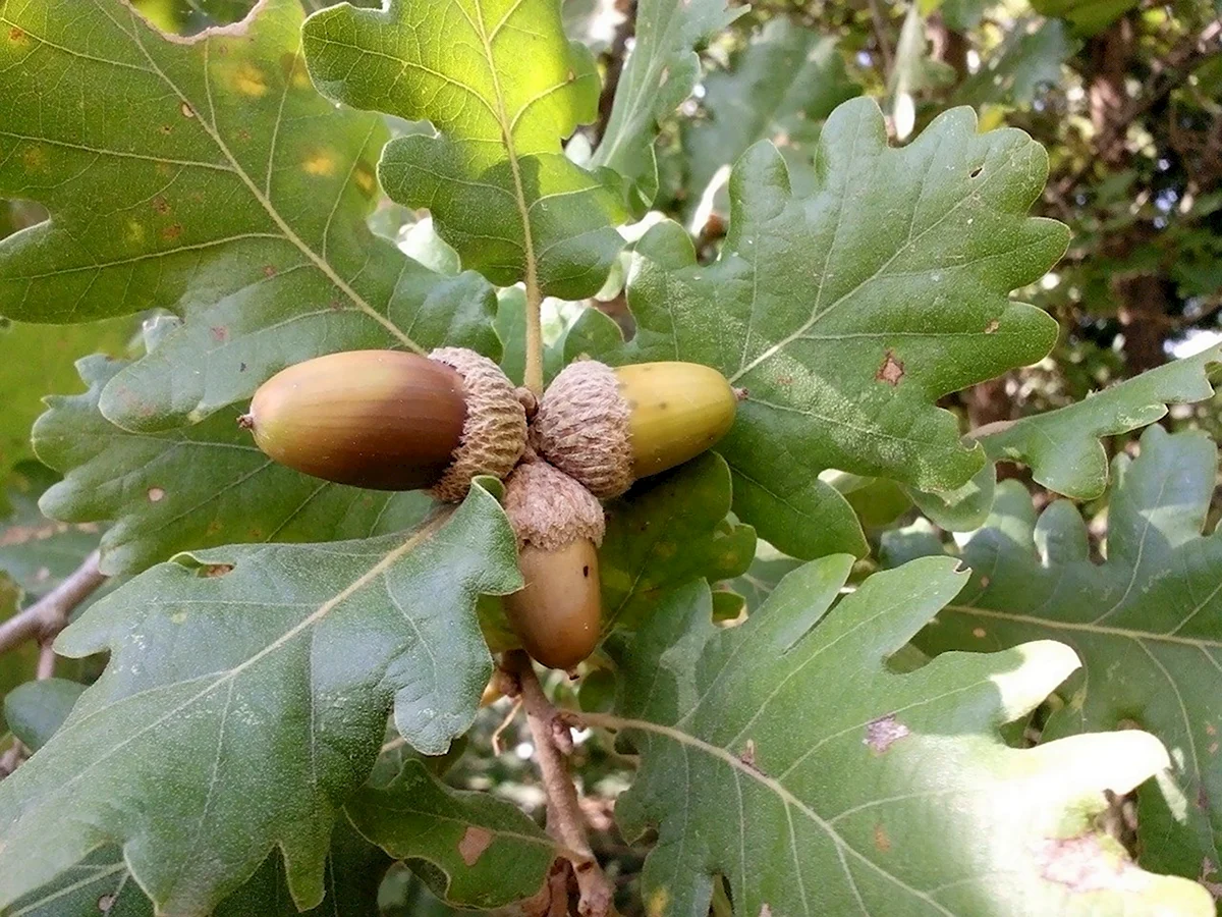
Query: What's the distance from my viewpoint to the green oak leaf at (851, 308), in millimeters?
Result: It's 198 mm away.
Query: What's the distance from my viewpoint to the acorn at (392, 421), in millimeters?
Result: It's 183 mm away.
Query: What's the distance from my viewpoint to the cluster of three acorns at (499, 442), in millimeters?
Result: It's 191 mm away.
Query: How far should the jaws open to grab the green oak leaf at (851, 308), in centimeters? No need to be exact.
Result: Best guess: 5 cm.
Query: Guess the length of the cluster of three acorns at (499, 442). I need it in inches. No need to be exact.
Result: I'd guess 2 in.
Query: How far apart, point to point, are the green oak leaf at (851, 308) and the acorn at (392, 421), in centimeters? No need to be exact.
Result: Around 6 cm, point to point.
